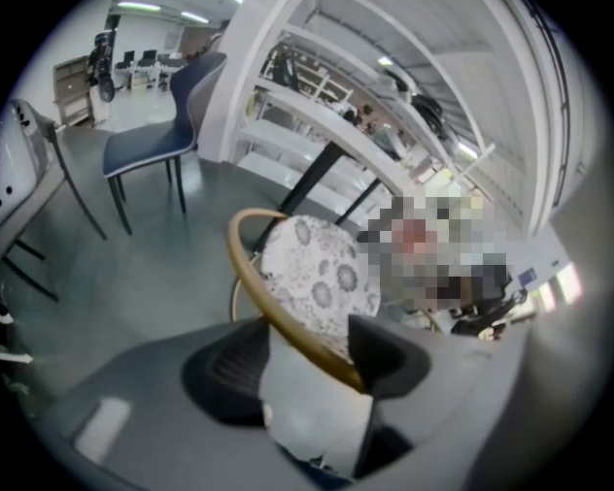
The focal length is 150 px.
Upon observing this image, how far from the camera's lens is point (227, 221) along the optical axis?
0.82m

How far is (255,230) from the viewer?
2.922 feet

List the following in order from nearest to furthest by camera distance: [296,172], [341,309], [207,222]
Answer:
[341,309]
[207,222]
[296,172]

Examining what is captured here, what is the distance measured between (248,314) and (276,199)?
85.3cm

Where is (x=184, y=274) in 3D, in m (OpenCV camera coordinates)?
(-0.585, 0.137, 0.571)

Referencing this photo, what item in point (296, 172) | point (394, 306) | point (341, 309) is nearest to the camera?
point (341, 309)

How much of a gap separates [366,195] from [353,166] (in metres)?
1.02

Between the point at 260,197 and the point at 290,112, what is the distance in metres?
0.91

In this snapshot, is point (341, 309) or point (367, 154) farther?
point (341, 309)

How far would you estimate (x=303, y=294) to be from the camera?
357 mm

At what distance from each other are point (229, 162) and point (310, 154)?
0.71m

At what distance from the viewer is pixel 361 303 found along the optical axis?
1.350 feet

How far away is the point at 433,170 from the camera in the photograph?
13.175ft

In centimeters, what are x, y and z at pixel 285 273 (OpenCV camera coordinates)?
(-5.3, 6.7, 34.6)

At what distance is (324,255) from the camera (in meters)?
0.47

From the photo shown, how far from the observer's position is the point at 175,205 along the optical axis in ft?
2.27

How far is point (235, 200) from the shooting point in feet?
3.04

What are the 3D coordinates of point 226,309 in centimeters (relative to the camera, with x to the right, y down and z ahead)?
(-37.4, 29.8, 60.3)

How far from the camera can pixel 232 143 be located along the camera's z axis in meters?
0.95

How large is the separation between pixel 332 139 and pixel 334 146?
0.641 feet

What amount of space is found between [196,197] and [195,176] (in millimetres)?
227

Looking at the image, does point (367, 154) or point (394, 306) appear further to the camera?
point (394, 306)

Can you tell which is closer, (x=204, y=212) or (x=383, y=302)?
(x=204, y=212)
